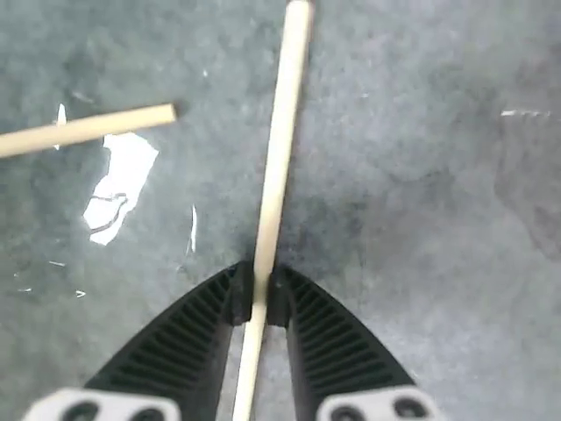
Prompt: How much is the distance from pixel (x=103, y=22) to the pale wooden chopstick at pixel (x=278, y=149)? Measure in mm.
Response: 50 millimetres.

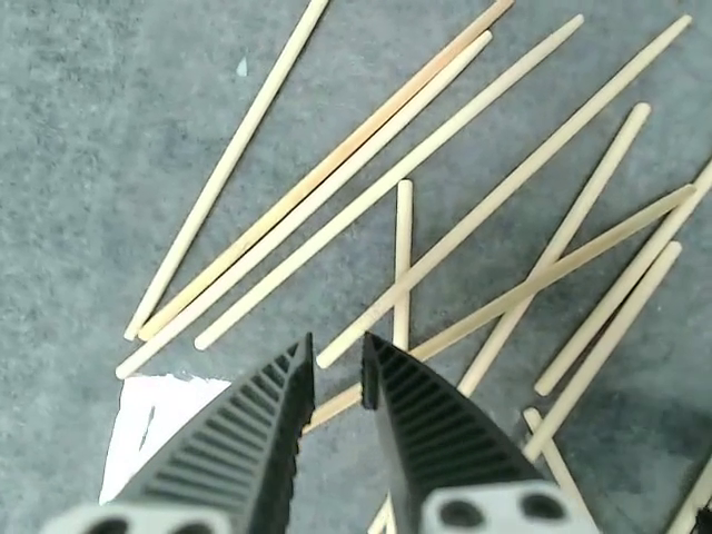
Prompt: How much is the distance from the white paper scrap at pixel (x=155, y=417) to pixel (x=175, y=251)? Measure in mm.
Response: 64 millimetres.

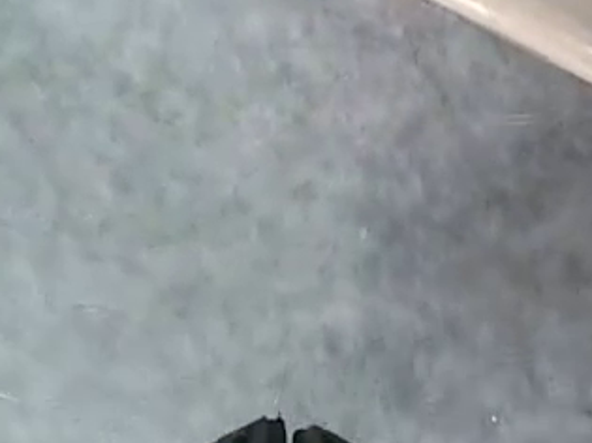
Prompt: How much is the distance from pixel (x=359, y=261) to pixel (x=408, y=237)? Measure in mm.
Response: 11 millimetres.

